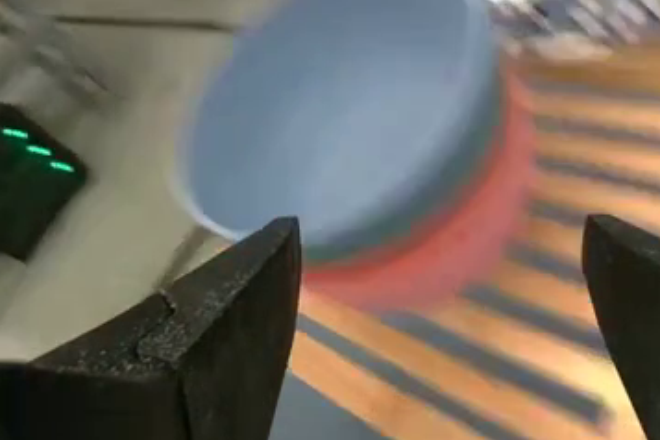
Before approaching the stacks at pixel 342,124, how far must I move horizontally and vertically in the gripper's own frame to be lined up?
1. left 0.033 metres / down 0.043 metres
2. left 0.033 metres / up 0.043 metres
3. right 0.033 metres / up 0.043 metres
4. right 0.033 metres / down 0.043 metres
1
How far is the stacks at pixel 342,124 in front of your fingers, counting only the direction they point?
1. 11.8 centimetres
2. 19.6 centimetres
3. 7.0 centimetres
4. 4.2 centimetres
2
